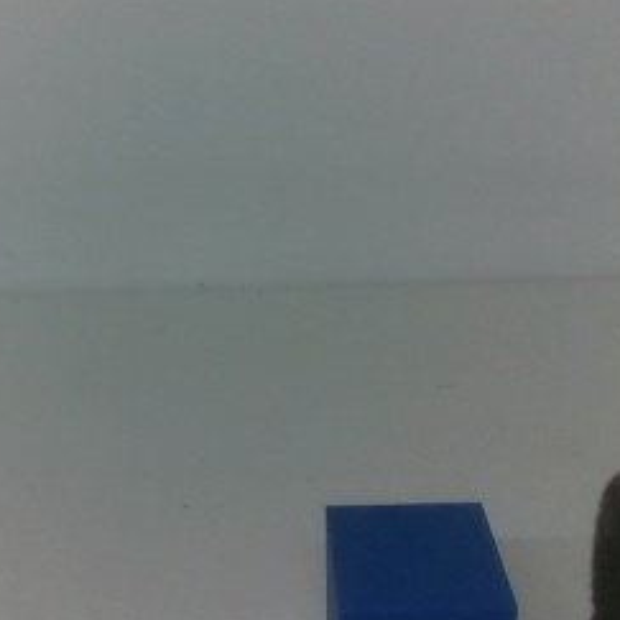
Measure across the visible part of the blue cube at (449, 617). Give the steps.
Real size ≈ 5.0 cm
Edge pixels: (330, 617), (516, 617)
Size in the image = 516 - 330 = 186 px
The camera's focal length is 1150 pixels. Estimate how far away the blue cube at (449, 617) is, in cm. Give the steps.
Distance = focal length * real size / size in the image = 1150 * 5.0 / 186 = 30.9 cm
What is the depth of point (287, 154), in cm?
61.4
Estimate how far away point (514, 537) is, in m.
0.433
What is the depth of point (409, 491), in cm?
46.4
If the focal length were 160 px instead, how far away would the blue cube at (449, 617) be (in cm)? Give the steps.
Distance = focal length * real size / size in the image = 160 * 5.0 / 186 = 4.3 cm
